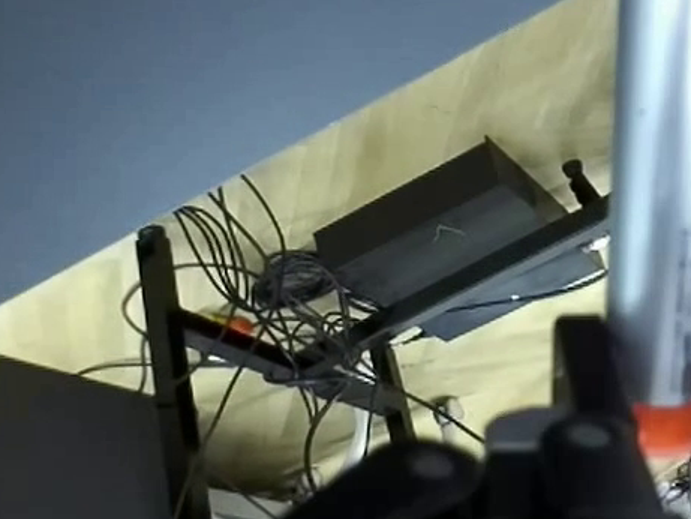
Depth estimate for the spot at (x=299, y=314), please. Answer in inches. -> Looks like 76.7 inches.
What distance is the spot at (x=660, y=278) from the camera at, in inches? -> I'd say 5.9 inches.
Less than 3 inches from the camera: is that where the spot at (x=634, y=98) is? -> No
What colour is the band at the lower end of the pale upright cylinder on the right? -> The band is orange-red.
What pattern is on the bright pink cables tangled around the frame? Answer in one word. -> Black
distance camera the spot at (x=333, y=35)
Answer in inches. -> Estimated at 14.0 inches.
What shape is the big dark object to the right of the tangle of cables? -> A long rectangular box
